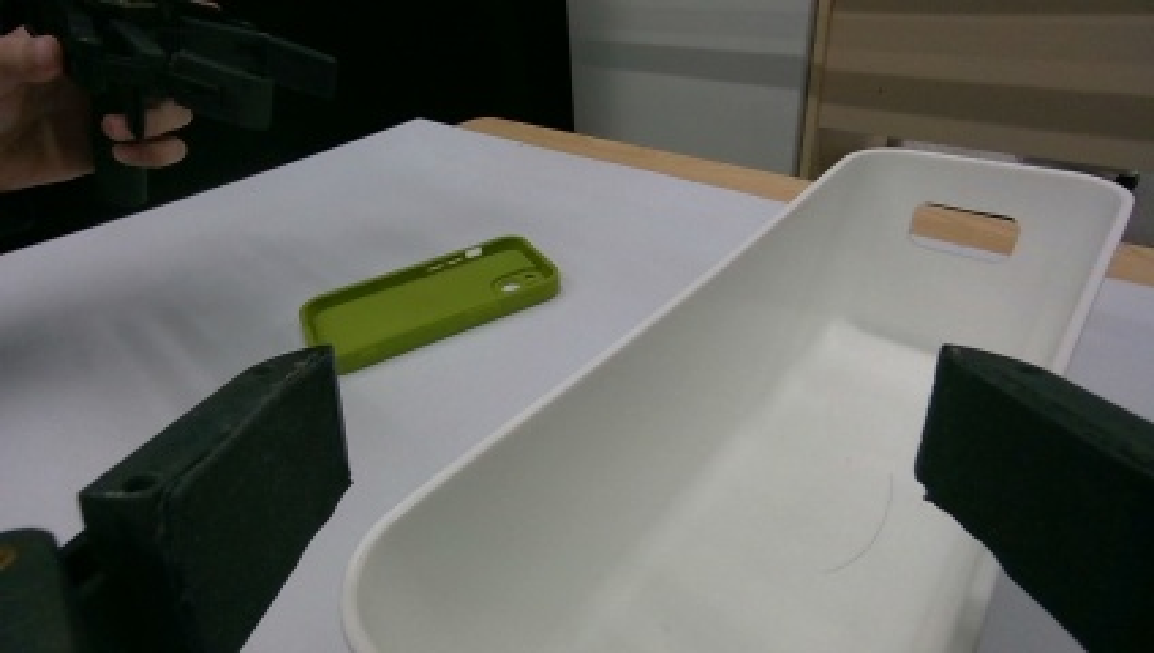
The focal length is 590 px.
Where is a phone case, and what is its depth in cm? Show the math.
Location: (382, 316)
Opposite edges: (309, 341), (550, 261)
Span in the image = √((550 − 309)² + (341 − 261)²) = 254 px
Real span ≈ 15.2 cm
Distance = focal length × real span / span in the image = 590 × 15.2 / 254 = 35.3 cm
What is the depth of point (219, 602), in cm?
6.3
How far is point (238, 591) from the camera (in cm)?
6.6
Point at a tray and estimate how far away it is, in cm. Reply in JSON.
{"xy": [687, 512], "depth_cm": 22.5}
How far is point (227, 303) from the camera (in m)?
0.397
